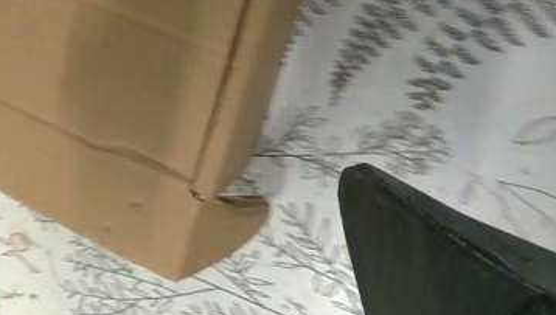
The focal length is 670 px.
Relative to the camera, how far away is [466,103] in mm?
179

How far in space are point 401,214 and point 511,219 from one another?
7.5 cm

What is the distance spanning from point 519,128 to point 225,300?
0.105 m

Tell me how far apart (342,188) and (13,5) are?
0.102 meters

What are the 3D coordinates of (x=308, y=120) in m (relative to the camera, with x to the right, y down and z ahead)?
(0.008, -0.011, 0.195)

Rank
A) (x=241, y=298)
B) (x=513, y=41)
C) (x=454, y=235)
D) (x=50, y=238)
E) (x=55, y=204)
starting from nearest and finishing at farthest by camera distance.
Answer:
(x=454, y=235) → (x=513, y=41) → (x=55, y=204) → (x=241, y=298) → (x=50, y=238)

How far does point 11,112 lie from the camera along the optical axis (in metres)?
0.189

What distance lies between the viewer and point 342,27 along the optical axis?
182 mm

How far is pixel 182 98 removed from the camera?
6.62 inches

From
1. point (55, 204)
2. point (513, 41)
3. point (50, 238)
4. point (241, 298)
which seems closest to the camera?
point (513, 41)

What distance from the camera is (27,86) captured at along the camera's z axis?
183mm

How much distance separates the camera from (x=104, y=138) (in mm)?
180

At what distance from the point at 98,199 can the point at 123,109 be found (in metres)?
0.030

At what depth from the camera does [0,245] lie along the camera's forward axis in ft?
0.845

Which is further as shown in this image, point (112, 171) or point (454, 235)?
point (112, 171)

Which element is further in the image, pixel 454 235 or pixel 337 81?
pixel 337 81

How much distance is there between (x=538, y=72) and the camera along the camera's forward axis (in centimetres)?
17.1

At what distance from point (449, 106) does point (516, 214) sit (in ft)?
0.105

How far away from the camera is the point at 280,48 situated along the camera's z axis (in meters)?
0.178

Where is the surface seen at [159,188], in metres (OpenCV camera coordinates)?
(-0.032, 0.008, 0.179)

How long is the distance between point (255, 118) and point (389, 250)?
2.71 inches

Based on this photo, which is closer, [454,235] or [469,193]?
[454,235]

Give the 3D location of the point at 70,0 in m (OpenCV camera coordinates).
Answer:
(-0.055, -0.041, 0.169)
